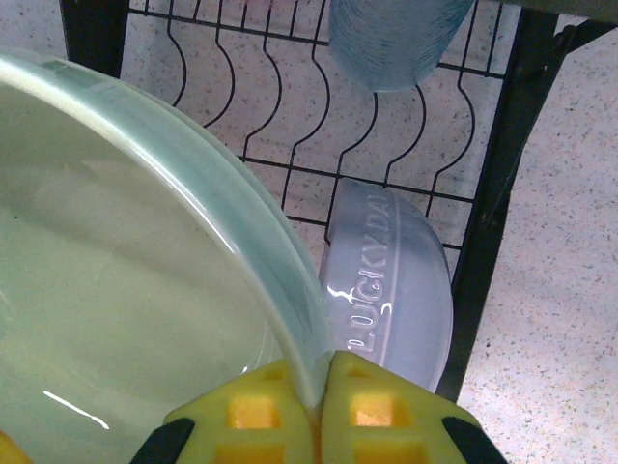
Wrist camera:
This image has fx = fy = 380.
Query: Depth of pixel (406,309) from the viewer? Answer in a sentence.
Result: I'd estimate 15.3 centimetres.
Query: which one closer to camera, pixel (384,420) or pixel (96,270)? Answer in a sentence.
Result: That's pixel (384,420).
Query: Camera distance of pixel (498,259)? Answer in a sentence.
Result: It's 30.5 centimetres away.
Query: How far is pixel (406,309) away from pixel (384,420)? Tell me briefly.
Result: roughly 8.6 centimetres
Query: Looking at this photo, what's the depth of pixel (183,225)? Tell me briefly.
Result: 11.8 centimetres from the camera.
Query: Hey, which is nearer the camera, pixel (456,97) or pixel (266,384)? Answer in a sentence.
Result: Pretty sure it's pixel (266,384).
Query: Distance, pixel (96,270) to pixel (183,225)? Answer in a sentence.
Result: It's about 4.4 centimetres.
